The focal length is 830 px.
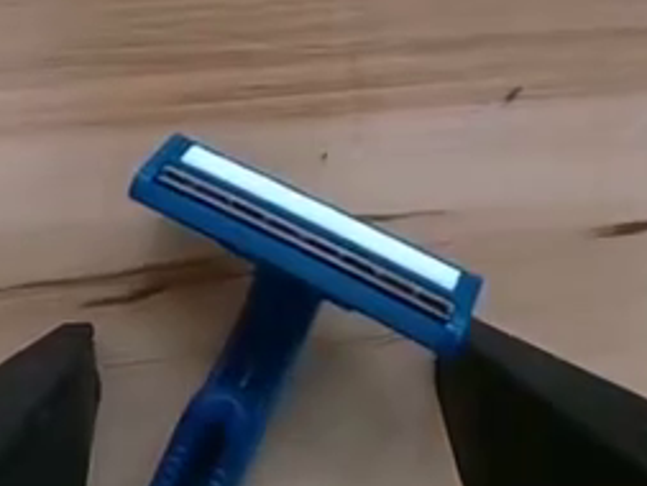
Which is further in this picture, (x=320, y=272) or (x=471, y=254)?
(x=471, y=254)

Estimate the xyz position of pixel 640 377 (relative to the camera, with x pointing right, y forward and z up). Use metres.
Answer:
(0.044, 0.125, -0.019)

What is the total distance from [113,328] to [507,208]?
5.6cm

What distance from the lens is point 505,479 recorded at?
0.301 feet

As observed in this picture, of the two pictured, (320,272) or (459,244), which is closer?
(320,272)

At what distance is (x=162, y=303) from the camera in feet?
0.365

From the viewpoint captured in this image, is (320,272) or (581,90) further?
(581,90)

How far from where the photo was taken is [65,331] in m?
0.099

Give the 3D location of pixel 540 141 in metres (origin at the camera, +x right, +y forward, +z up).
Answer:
(0.029, 0.118, 0.014)

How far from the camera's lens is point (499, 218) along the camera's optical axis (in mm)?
118

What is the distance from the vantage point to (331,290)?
0.095m

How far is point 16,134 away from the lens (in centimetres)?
10.4

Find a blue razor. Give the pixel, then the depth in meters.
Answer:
(246,349), 0.108 meters

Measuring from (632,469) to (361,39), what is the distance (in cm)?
6.3

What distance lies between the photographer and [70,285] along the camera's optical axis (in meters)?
0.109

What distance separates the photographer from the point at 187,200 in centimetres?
9.4

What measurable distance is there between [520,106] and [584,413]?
49 millimetres
